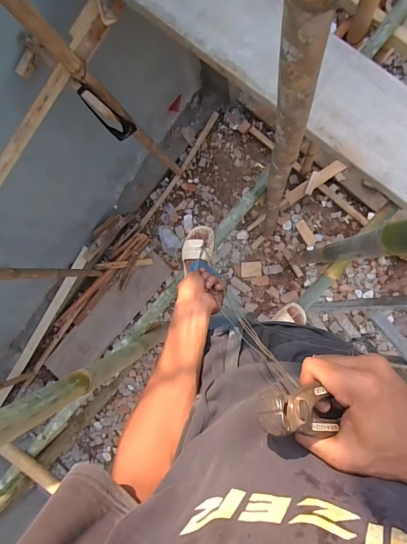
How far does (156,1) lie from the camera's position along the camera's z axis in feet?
3.909

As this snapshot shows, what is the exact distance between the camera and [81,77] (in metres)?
1.403

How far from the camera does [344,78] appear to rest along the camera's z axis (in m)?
1.114

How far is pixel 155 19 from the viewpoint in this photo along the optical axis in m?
1.198

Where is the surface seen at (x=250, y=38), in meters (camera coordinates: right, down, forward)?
(0.162, -0.812, 1.161)

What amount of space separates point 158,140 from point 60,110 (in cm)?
96.4

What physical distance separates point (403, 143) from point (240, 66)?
24.68 inches

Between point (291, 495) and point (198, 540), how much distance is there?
0.213 ft

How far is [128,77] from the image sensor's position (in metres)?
2.091

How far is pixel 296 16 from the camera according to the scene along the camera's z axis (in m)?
0.388

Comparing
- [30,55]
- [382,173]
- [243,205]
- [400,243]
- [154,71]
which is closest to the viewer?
[400,243]

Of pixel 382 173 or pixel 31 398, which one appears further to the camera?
pixel 382 173

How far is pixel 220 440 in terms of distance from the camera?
27.0cm

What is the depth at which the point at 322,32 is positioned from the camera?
0.412 meters

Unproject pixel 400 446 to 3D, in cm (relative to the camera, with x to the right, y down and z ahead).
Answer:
(14.1, 12.5, 23.9)

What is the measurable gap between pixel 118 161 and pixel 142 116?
1.377ft

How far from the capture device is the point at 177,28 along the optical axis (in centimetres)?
117.4

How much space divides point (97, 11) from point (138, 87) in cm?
92.1

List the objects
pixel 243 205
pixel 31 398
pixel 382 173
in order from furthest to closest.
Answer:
pixel 243 205 > pixel 382 173 > pixel 31 398

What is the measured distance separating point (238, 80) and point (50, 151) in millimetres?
1331

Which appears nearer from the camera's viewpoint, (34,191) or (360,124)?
(360,124)

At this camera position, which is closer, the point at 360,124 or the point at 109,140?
the point at 360,124

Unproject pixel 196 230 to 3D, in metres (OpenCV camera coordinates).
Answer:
(-0.027, -0.163, 1.322)
